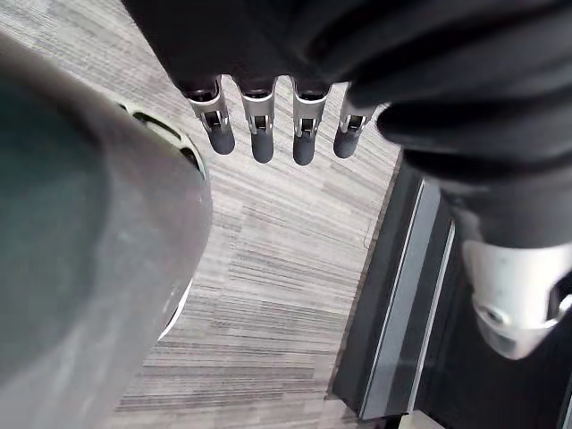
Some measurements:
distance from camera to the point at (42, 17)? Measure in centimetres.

42.8 centimetres.

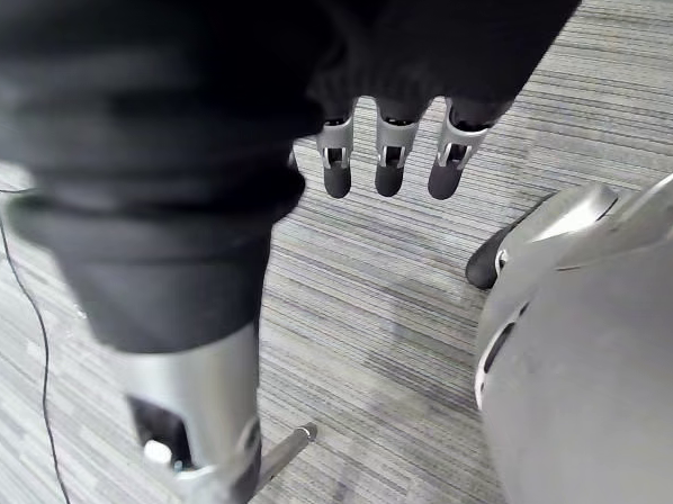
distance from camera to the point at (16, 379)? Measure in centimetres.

90.8 centimetres.

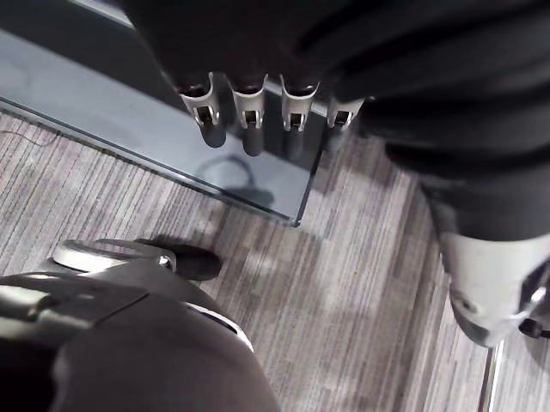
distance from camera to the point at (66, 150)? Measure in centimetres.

50.4 centimetres.

